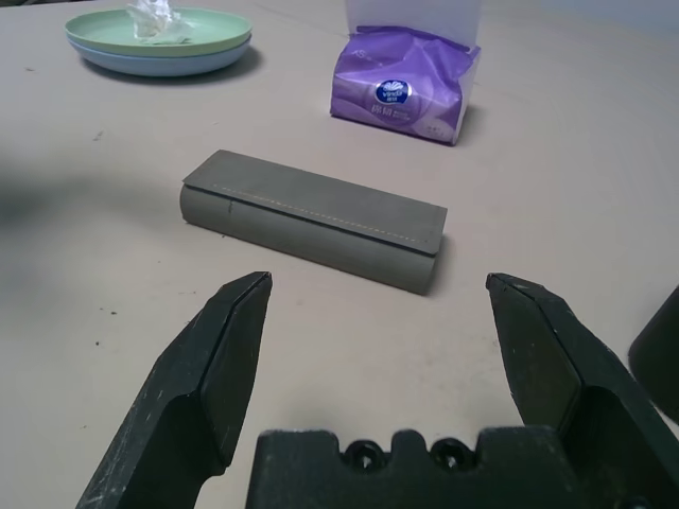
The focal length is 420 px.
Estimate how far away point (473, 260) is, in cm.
25.6
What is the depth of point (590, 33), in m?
0.82
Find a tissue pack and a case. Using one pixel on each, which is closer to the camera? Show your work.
Tissue pack: at (404, 93), depth ≈ 34.9 cm
Case: at (312, 217), depth ≈ 22.8 cm
Depths: 22.8 < 34.9
Closer: case
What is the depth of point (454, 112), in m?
0.34
